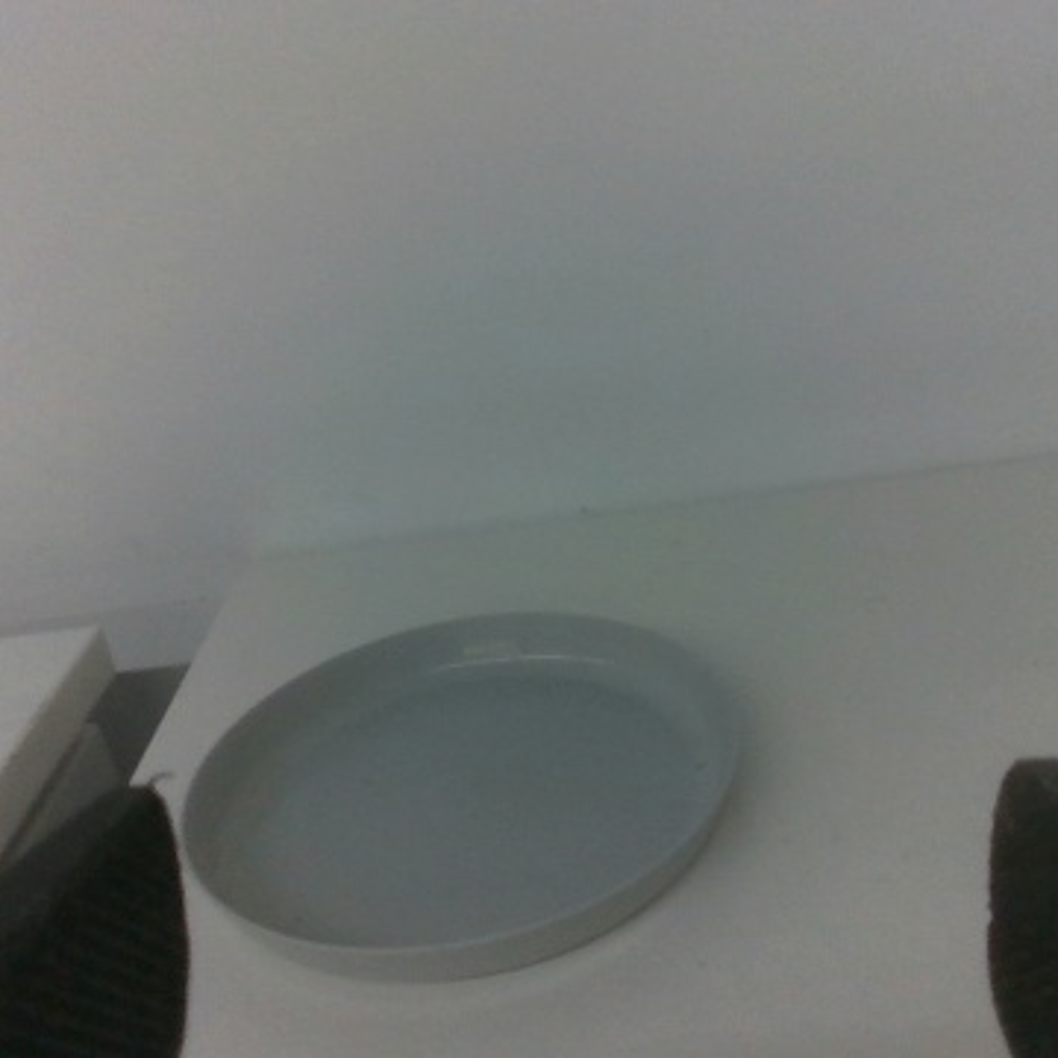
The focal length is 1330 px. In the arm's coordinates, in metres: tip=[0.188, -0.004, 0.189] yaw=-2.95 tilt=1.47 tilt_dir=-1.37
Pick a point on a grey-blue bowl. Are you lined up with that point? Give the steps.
Grey-blue bowl: pixel (459, 780)
Going straight down, the gripper lands: below the picture
Offset right in the picture ≈ -0.061 m
Offset up in the picture ≈ 0.300 m
Picture right, in the arm's axes = (cos(yaw), sin(yaw)) = (cos(-2.95), sin(-2.95)) = (-0.982, -0.190)
Picture up, in the arm's axes = (-sin(yaw), cos(yaw)) = (0.190, -0.982)
Move = offset right × picture right + offset up × picture up = -0.061 × (-0.982, -0.190) + 0.300 × (0.190, -0.982) = (0.117, -0.283) m
New position = tip + move = (0.188, -0.004) + (0.117, -0.283) = (0.305, -0.287) m
Distance to move = √(0.117² + (-0.283)²) = 0.306 m
Lined up (within 0.02 m)? 0.306 ≥ 0.02, so no
